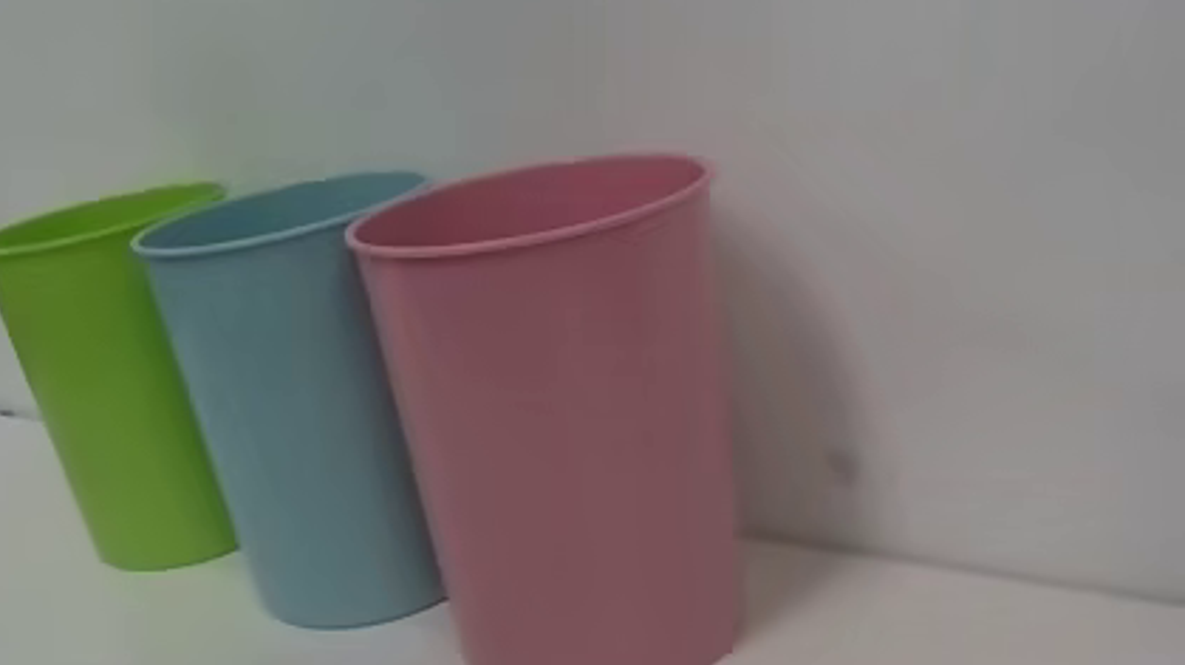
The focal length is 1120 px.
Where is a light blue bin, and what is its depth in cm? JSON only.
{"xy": [278, 349], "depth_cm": 55.3}
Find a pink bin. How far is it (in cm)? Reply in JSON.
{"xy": [561, 394], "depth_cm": 45.3}
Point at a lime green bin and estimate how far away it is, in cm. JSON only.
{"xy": [74, 307], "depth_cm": 65.7}
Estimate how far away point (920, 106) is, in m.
0.481
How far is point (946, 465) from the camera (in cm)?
54.9
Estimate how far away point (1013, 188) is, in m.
0.474
